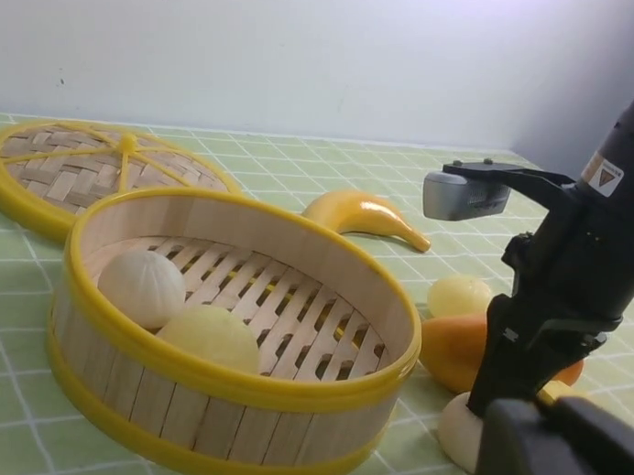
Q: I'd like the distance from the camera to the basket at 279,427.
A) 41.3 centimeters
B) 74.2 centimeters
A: A
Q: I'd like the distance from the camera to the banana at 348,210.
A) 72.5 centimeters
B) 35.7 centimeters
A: A
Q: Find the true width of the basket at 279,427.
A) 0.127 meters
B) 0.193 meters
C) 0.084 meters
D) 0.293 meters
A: B
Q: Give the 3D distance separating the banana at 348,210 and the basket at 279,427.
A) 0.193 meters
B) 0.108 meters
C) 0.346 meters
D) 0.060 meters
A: C
